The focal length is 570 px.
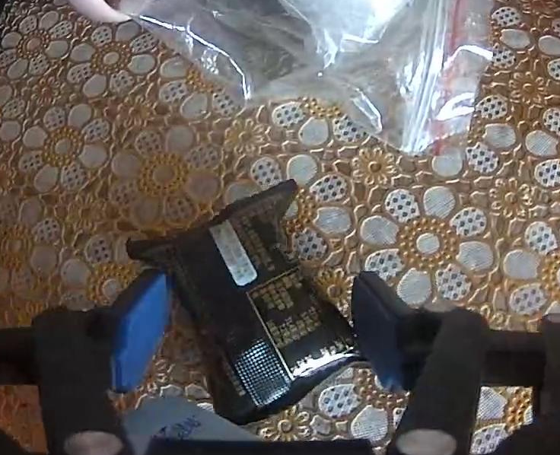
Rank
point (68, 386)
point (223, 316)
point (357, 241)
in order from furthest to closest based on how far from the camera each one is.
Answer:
point (357, 241) → point (223, 316) → point (68, 386)

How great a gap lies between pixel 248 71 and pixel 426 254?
0.090m

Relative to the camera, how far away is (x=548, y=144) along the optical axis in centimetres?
18.5

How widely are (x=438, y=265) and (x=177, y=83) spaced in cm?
12.4

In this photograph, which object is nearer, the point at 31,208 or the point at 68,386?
the point at 68,386

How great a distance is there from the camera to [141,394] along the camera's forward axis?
17.8cm

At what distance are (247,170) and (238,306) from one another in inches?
2.50

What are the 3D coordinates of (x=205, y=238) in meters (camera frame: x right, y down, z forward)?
(-0.022, 0.003, 0.164)

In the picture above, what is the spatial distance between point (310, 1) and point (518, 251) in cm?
10.4

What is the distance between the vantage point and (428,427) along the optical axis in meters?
0.065

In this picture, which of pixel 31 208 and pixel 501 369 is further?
pixel 31 208

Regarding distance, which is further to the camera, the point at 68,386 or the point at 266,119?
the point at 266,119

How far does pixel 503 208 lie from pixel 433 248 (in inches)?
1.11

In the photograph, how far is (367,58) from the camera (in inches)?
6.95

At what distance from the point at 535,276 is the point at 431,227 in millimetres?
39

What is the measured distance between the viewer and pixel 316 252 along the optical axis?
0.187m

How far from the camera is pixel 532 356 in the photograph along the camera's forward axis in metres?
0.084

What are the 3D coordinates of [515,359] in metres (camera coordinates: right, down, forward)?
(0.039, 0.023, 0.088)

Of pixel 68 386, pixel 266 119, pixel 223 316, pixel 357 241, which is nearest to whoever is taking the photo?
pixel 68 386

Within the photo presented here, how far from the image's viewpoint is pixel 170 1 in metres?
0.181

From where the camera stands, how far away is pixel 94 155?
0.708ft

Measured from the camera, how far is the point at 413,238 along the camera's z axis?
7.20 inches

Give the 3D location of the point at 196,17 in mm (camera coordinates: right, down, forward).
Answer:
(-29, -72, 186)
